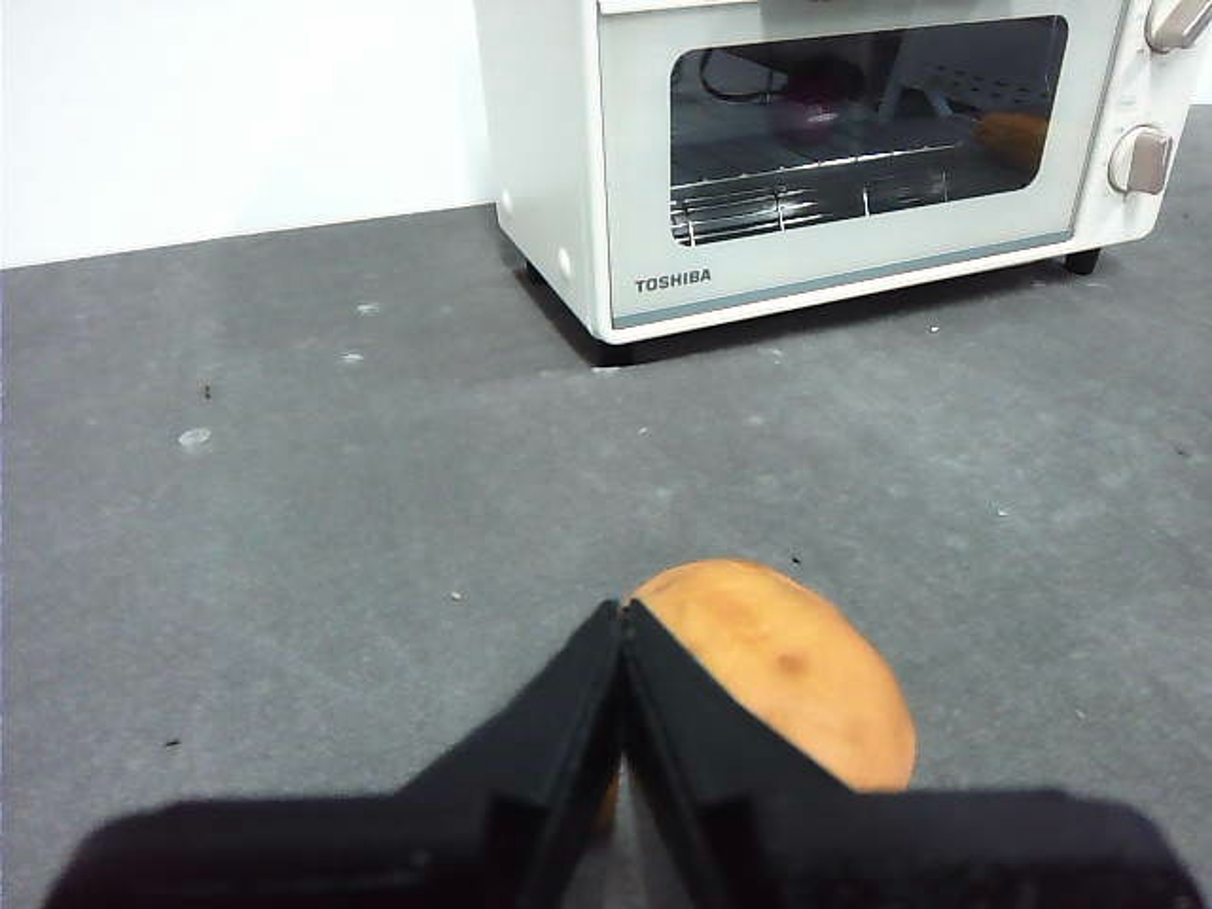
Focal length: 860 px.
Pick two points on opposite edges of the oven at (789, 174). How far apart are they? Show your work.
Real size ~ 40.2 cm
Edges: (489, 174), (1171, 174)
Apparent size = 1171 - 489 = 682 px
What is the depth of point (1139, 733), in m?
0.26
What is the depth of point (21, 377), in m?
0.49
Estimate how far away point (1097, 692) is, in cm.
27.0
